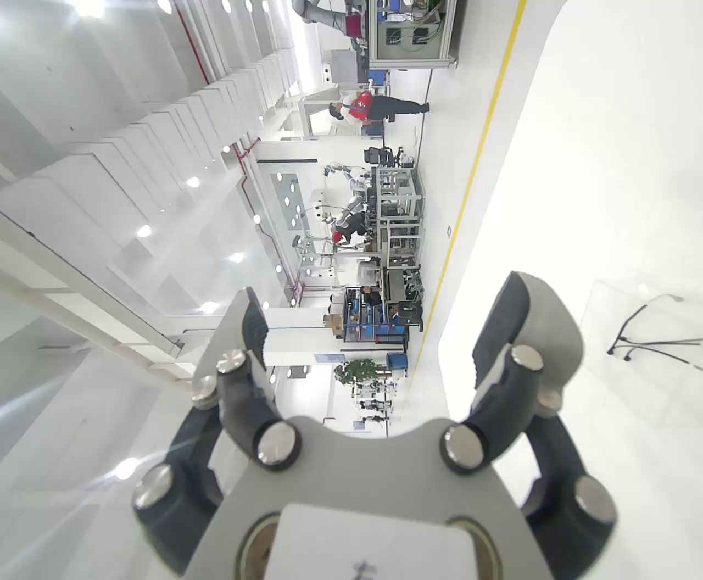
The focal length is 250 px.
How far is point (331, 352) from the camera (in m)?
5.39
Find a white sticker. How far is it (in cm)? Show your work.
Position in the image: (318, 542)
Opposite edges: (274, 542), (472, 542)
Size in the image = 472 - 274 = 198 px
True size ≈ 3.5 cm
Distance = focal length × true size / size in the image = 250 × 3.5 / 198 = 4.4 cm
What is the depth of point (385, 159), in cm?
561.9
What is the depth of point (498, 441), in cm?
6.1
